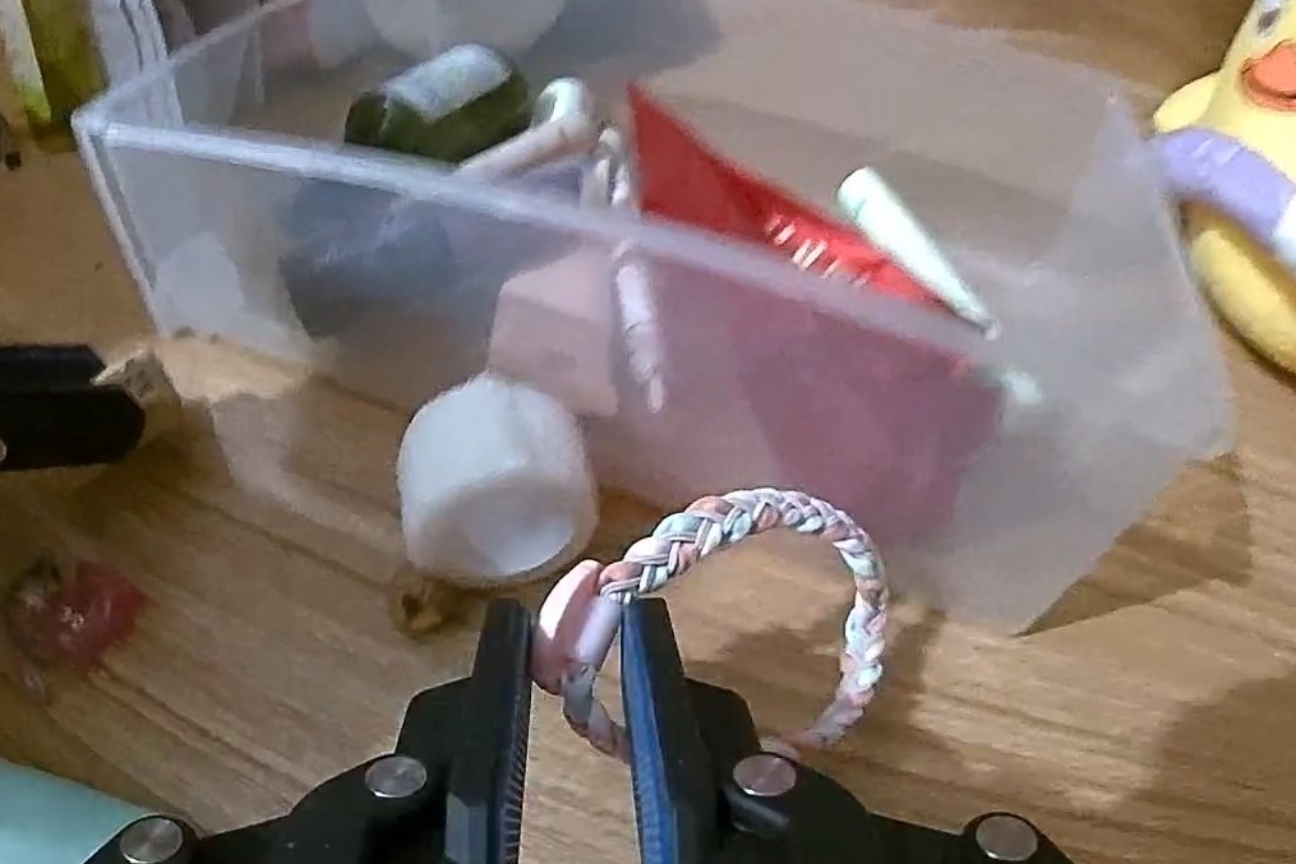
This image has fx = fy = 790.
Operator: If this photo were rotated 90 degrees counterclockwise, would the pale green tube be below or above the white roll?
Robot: below
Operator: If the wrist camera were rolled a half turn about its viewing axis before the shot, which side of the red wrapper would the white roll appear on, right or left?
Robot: left
